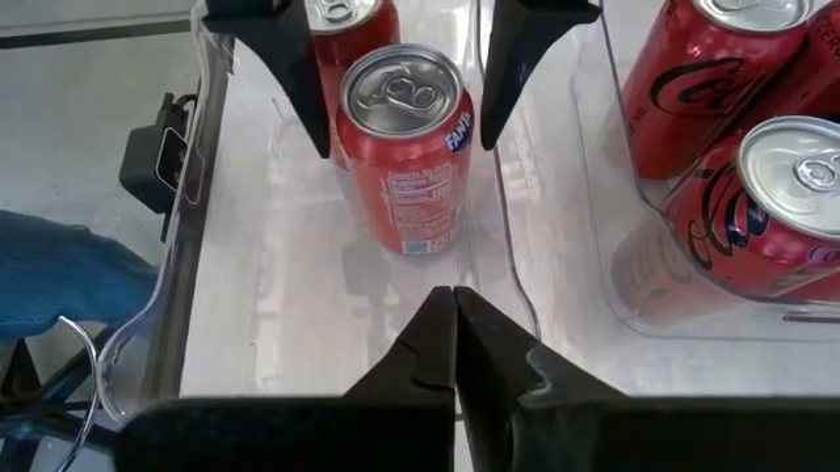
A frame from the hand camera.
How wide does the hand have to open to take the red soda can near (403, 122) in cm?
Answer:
about 5.8 centimetres
